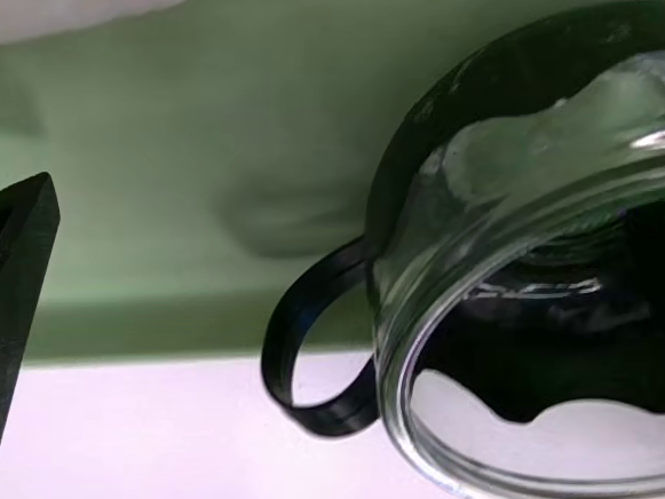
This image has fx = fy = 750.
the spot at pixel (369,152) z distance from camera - 135 millimeters.
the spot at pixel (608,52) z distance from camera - 93 millimeters.
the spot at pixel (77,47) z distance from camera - 118 millimeters.
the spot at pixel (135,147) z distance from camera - 133 millimeters.
